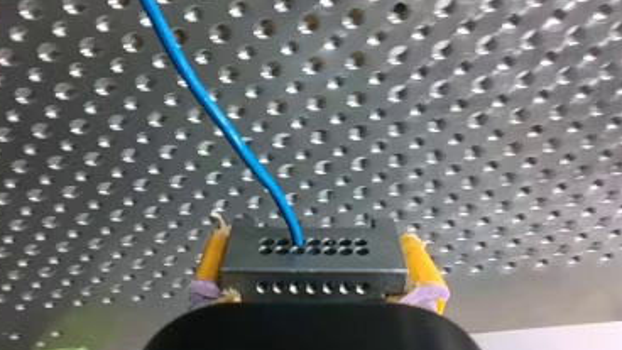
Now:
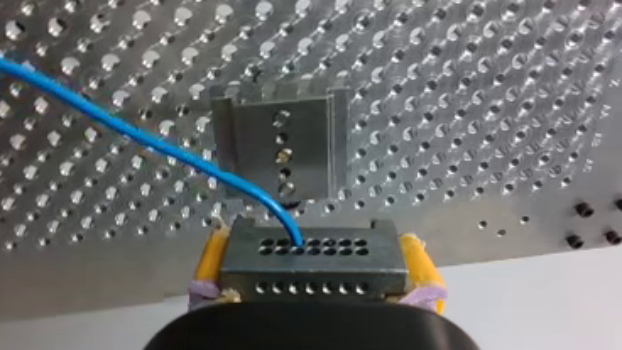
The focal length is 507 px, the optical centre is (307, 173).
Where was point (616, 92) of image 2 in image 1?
out of view
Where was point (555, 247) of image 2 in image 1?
out of view
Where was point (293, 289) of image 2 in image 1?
moved
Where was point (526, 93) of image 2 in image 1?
out of view
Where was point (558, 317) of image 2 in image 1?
out of view
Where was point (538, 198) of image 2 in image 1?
out of view
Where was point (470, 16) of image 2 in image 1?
out of view
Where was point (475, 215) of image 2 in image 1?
out of view
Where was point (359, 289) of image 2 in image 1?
moved
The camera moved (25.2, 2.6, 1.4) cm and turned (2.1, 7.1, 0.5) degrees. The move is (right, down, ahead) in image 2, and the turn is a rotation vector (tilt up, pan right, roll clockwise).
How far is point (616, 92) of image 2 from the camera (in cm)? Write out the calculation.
In image 1: out of view, so can't triangulate
Estimated depth ≈ 30.6 cm
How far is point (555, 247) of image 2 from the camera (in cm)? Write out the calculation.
In image 1: out of view, so can't triangulate
Estimated depth ≈ 37.4 cm
